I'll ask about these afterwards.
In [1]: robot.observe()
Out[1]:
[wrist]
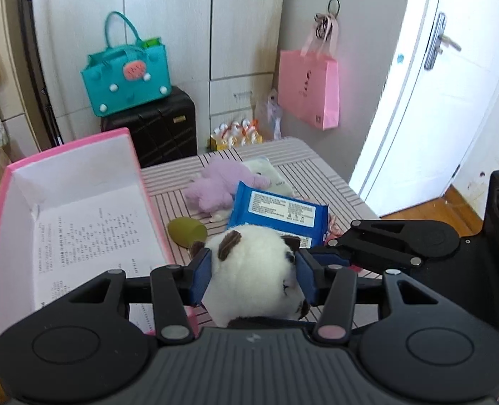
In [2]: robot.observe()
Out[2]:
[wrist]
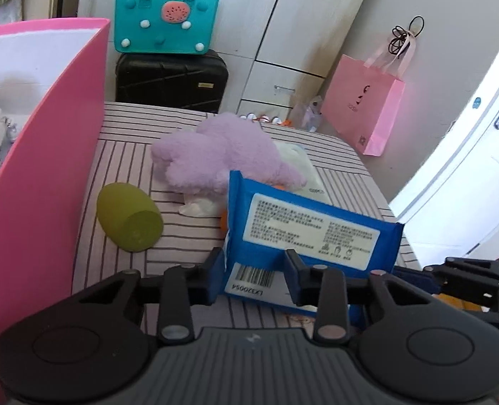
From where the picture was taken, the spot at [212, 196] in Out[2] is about 19.7 centimeters away.
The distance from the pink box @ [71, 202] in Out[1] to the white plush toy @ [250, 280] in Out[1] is 36.1 centimeters.
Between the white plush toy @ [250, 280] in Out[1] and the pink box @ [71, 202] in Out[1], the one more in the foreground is the white plush toy.
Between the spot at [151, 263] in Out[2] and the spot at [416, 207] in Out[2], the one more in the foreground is the spot at [151, 263] in Out[2].
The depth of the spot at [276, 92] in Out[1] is 121.8 centimeters.
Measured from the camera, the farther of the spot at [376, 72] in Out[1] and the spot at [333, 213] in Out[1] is the spot at [376, 72] in Out[1].
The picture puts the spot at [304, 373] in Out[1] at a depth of 4.5 centimeters.
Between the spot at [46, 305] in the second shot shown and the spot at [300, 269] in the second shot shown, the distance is 11.8 centimeters.
